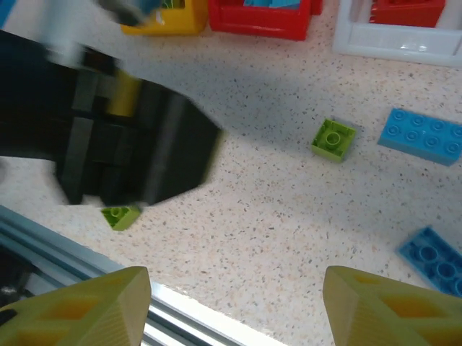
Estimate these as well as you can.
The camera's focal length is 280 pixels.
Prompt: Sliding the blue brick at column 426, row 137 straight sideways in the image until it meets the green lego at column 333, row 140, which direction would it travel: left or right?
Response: left

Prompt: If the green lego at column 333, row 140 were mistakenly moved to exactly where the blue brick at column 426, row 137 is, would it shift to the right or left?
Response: right

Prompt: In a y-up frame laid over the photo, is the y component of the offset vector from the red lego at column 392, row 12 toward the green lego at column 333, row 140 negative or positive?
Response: negative

